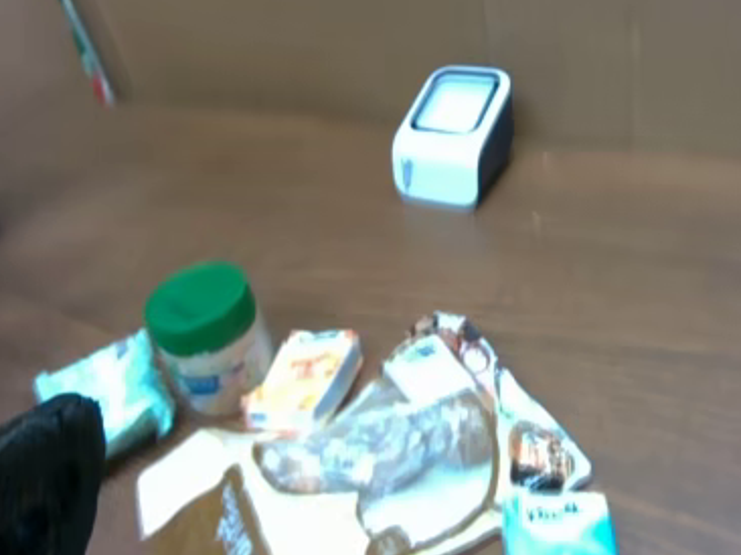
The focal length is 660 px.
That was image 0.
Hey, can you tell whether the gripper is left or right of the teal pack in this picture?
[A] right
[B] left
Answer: B
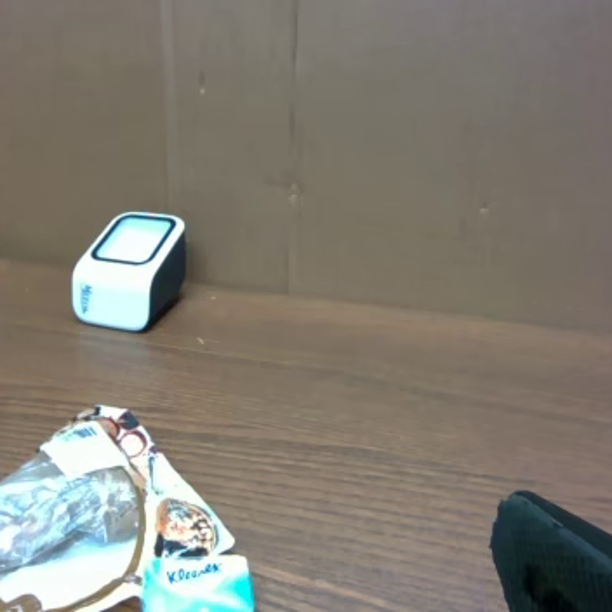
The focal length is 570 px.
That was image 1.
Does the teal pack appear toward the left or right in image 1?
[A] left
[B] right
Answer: A
